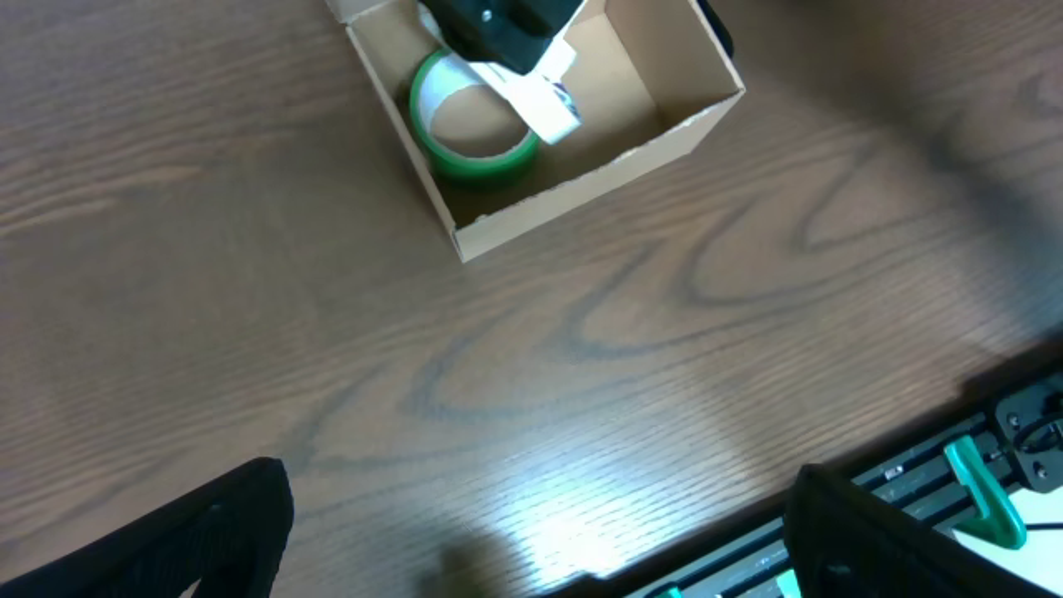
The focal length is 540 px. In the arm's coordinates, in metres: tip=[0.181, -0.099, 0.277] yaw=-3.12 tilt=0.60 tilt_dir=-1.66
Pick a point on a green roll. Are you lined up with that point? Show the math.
Green roll: at (444, 77)
Spot straight below the gripper: (502, 404)
Error right in the image ≈ -0.045 m
Error up in the image ≈ 0.225 m
Image right, in the arm's axes = (cos(yaw), sin(yaw)) = (cos(-3.12), sin(-3.12)) = (-1.000, -0.022)
Image up, in the arm's axes = (-sin(yaw), cos(yaw)) = (0.022, -1.000)
Move = error right × image right + error up × image up = -0.045 × (-1.000, -0.022) + 0.225 × (0.022, -1.000) = (0.050, -0.224) m
Target = tip + move = (0.181, -0.099) + (0.050, -0.224) = (0.231, -0.323) m
Length of the move = √(0.050² + (-0.224)²) = 0.230 m
Lined up (within 0.02 m)? 0.230 ≥ 0.02, so no
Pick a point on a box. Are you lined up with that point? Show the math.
Box: at (655, 85)
Spot straight below the gripper: (502, 404)
Error right in the image ≈ 0.109 m
Error up in the image ≈ 0.235 m
Image right, in the arm's axes = (cos(yaw), sin(yaw)) = (cos(-3.12), sin(-3.12)) = (-1.000, -0.022)
Image up, in the arm's axes = (-sin(yaw), cos(yaw)) = (0.022, -1.000)
Move = error right × image right + error up × image up = 0.109 × (-1.000, -0.022) + 0.235 × (0.022, -1.000) = (-0.104, -0.237) m
Target = tip + move = (0.181, -0.099) + (-0.104, -0.237) = (0.077, -0.336) m
Length of the move = √((-0.104)² + (-0.237)²) = 0.259 m
Lined up (within 0.02 m)? 0.259 ≥ 0.02, so no
